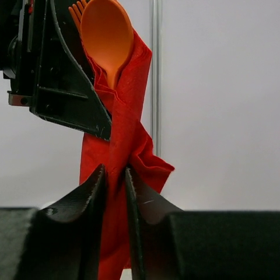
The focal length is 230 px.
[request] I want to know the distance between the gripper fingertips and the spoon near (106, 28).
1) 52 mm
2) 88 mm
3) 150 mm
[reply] 2
